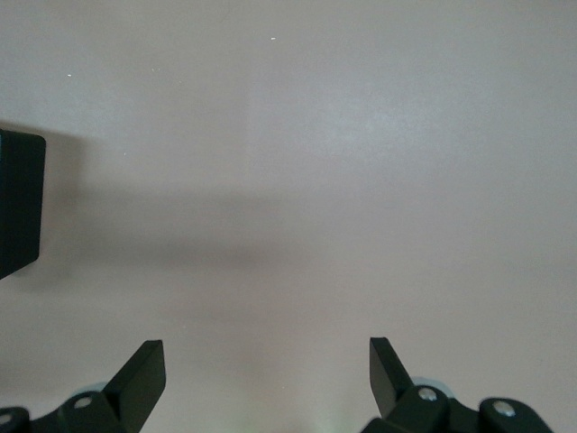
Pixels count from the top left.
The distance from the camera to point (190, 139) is 57.7 cm.
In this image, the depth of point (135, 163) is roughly 58.9 cm.
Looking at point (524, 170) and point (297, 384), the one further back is point (297, 384).
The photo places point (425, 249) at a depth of 59.4 cm.
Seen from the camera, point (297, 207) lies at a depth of 59.0 cm.
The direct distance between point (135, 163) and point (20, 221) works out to 19.7 cm.
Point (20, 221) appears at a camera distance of 54.8 cm.
